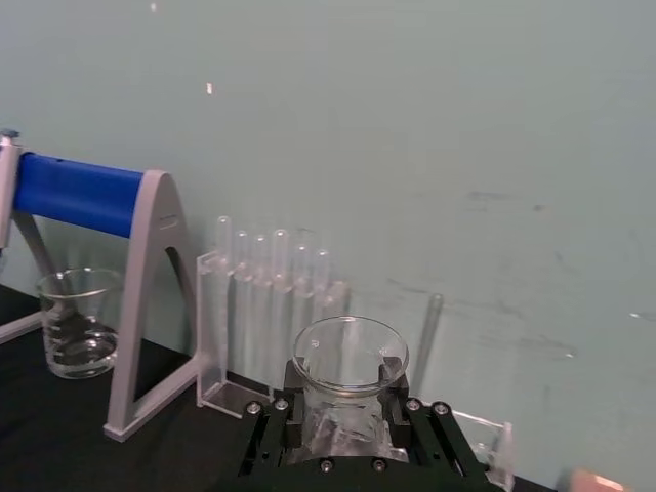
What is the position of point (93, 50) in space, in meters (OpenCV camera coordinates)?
(-0.293, -0.247, 0.505)

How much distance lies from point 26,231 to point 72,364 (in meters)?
0.20

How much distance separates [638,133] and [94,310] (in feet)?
1.88

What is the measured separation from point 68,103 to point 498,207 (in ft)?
1.85

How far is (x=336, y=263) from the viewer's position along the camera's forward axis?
44.3 cm

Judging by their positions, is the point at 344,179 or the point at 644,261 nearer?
the point at 644,261

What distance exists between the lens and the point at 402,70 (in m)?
0.36

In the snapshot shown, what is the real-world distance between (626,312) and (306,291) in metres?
0.28

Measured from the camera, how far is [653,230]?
31.9 cm

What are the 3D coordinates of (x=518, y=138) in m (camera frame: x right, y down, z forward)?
(0.164, -0.091, 0.341)

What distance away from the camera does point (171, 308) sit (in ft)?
1.86

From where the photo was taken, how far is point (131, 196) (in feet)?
1.35

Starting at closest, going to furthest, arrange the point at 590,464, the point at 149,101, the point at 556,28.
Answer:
the point at 556,28, the point at 590,464, the point at 149,101

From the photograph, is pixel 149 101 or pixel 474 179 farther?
pixel 149 101

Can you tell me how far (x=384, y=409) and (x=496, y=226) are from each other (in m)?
0.27

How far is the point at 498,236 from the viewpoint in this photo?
14.46 inches

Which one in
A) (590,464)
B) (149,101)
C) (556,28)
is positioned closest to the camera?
(556,28)

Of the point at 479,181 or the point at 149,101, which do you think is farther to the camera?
the point at 149,101

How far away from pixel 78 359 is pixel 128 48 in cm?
38.5

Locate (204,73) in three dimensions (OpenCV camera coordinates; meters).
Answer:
(-0.135, -0.194, 0.449)

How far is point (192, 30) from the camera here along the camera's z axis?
442mm

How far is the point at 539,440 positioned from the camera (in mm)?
401

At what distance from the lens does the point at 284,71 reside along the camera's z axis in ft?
1.35
